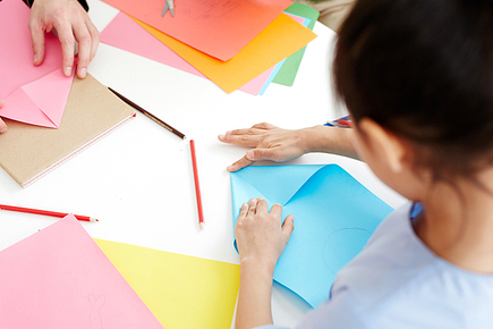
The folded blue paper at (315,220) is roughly 18 centimetres across.
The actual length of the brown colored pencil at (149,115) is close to 16 centimetres.
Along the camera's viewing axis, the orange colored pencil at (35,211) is 80 centimetres out.
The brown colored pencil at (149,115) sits 92 centimetres from the camera.
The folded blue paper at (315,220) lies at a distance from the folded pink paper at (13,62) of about 60 centimetres.
